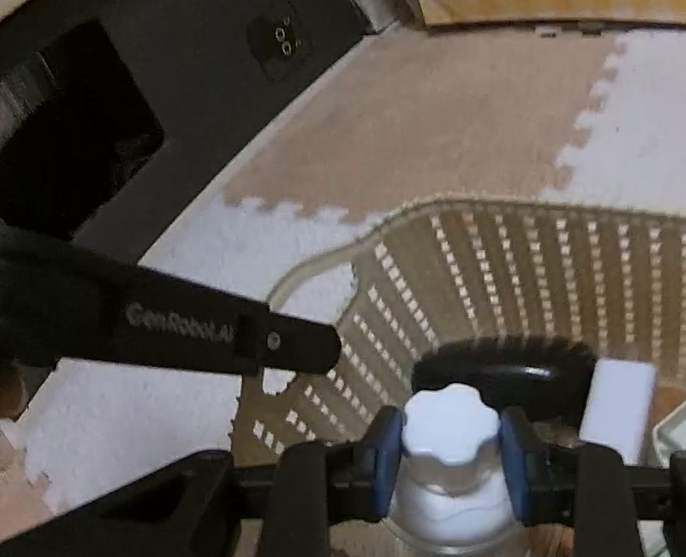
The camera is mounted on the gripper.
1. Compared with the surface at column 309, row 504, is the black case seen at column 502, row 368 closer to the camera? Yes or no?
no
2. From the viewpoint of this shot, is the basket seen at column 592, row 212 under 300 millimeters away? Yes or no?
yes
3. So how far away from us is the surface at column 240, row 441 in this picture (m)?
0.177 meters
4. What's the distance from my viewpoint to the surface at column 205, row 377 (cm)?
34.2 centimeters
